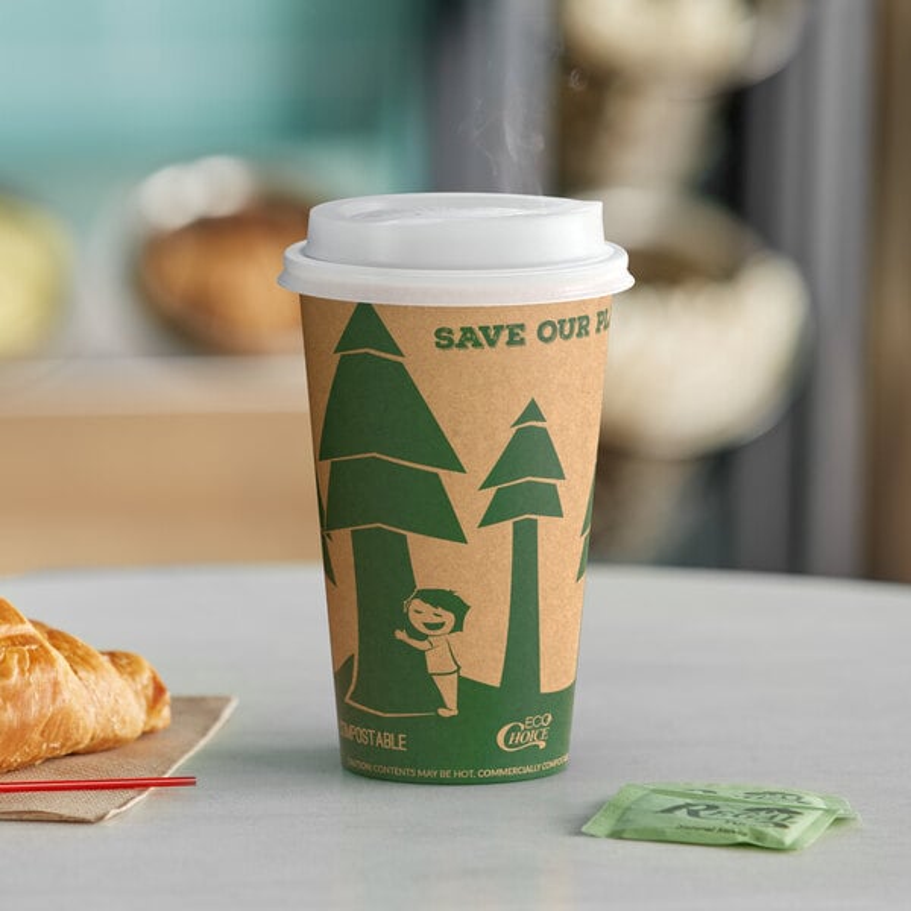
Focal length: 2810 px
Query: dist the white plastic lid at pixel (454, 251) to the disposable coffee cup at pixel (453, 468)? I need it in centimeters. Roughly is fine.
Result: roughly 6 centimeters
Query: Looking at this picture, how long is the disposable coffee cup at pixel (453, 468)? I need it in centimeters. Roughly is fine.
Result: roughly 15 centimeters
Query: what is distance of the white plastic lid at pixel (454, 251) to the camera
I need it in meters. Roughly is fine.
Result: roughly 0.72 meters
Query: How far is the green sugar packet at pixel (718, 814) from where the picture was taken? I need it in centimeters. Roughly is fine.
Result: roughly 70 centimeters
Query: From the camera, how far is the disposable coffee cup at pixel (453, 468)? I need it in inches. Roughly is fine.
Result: roughly 29 inches
